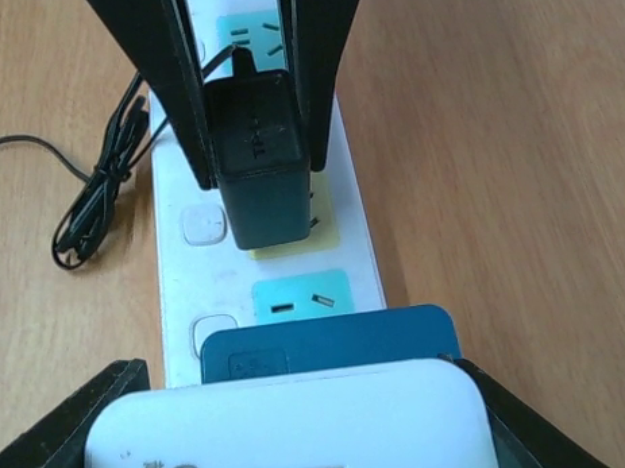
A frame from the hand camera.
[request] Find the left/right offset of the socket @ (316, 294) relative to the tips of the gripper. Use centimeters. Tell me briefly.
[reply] Maybe 0.9 cm right.
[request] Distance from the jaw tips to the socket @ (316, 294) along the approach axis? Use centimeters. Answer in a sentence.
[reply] I'd say 8.1 cm.
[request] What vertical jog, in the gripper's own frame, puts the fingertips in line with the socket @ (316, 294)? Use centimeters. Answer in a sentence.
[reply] Shift 3.7 cm down.
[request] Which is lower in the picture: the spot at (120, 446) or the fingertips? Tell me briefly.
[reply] In the picture, the spot at (120, 446) appears lower than the fingertips.
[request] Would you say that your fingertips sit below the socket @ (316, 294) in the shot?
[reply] Yes.
